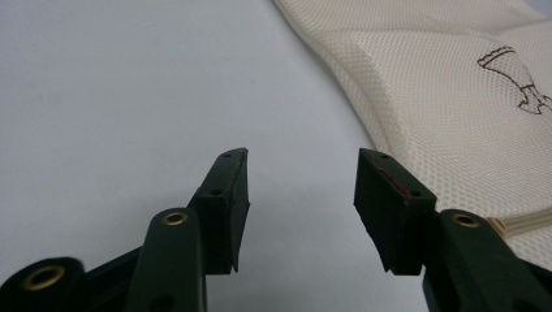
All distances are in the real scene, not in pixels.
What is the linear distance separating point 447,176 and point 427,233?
0.12 meters

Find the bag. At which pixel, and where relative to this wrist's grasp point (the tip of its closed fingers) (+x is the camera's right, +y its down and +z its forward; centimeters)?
(455,98), offset (13.9, -5.4, 11.9)

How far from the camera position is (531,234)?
159 millimetres

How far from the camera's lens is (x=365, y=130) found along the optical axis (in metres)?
0.20

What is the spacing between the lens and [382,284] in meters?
0.13

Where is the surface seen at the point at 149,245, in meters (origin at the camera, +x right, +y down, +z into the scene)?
(-0.027, 0.019, 0.060)

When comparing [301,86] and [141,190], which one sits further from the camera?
[301,86]

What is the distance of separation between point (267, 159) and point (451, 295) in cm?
11.6

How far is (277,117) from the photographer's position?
187mm

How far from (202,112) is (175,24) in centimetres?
10.5

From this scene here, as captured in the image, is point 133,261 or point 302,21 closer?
point 133,261

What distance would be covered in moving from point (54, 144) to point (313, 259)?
0.472 ft

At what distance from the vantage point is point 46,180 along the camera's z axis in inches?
5.24

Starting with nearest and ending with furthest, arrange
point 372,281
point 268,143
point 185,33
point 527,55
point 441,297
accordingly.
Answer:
1. point 441,297
2. point 372,281
3. point 268,143
4. point 185,33
5. point 527,55

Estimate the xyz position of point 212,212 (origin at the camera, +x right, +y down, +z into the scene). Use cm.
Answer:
(-1.6, 1.5, 7.4)

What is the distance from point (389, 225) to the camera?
79 mm

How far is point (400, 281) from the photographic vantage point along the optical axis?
0.436 feet

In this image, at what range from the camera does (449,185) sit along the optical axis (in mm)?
167
